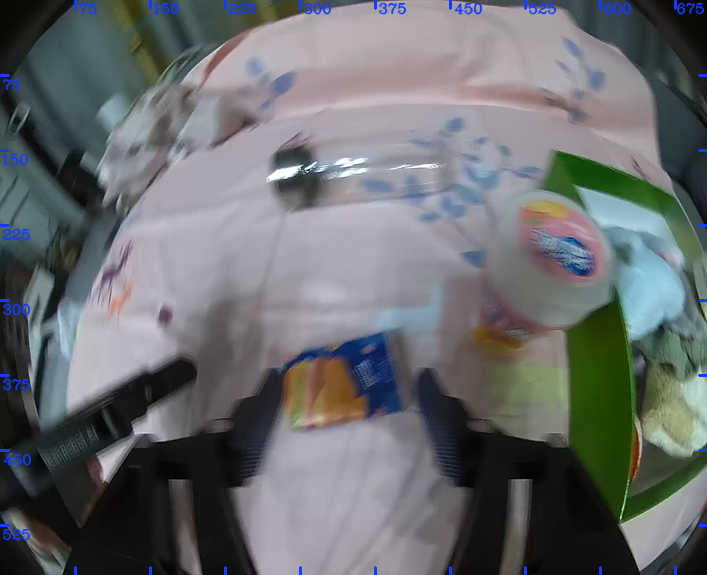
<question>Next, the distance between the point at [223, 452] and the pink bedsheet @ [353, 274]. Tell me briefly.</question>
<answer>Straight line: 0.180m.</answer>
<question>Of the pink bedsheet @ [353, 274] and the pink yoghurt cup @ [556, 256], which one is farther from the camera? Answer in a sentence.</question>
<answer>The pink bedsheet is the more distant one.</answer>
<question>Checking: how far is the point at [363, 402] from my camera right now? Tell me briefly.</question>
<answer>0.154m or so.</answer>
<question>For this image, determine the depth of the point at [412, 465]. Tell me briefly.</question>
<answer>Depth: 0.153m.</answer>
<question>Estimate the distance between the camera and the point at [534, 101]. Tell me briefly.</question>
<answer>Around 0.294m.</answer>
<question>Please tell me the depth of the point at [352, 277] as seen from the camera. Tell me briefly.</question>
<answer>0.226m from the camera.</answer>
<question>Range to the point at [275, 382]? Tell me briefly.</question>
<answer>Estimated at 0.101m.</answer>
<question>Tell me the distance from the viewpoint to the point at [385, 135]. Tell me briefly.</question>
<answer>Roughly 0.312m from the viewpoint.</answer>
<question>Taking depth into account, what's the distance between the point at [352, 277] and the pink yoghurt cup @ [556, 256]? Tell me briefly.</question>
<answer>Around 0.162m.</answer>
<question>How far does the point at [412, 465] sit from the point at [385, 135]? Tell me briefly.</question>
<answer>Around 0.364m, point to point.</answer>
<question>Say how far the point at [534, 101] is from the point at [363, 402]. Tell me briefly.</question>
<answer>Looks like 0.529m.</answer>
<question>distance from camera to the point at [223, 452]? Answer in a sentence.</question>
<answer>It's roughly 0.063m from the lens.</answer>
